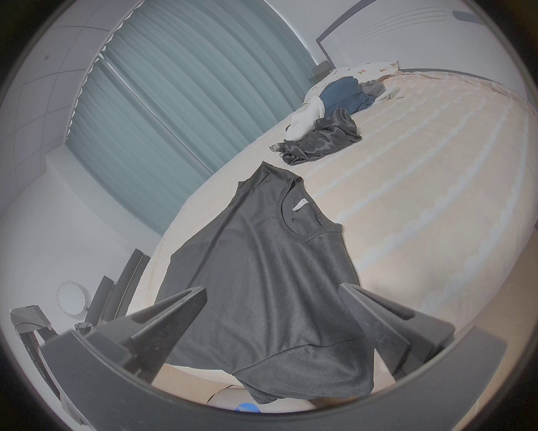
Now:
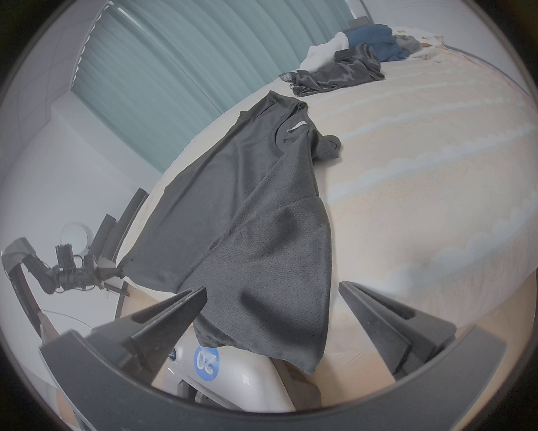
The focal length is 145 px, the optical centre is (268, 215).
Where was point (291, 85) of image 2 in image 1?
[281, 154]
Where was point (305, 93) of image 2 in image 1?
[295, 162]
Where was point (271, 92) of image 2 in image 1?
[264, 163]
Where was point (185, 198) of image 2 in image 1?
[203, 274]
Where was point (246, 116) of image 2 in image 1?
[245, 187]
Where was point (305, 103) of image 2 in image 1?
[300, 178]
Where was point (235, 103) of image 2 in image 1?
[223, 162]
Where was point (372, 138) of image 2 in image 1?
[366, 215]
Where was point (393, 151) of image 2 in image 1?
[383, 226]
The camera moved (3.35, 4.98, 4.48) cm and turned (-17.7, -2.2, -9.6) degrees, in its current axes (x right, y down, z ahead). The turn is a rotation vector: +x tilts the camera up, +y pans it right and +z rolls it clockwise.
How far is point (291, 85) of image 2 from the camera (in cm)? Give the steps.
Same point in image 1: (281, 154)
Lens distortion: too large to triangulate
Depth by eye ≈ 31.3 cm
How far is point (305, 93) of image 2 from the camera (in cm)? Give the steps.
Same point in image 1: (295, 162)
Lens distortion: too large to triangulate
Depth by eye ≈ 27.6 cm
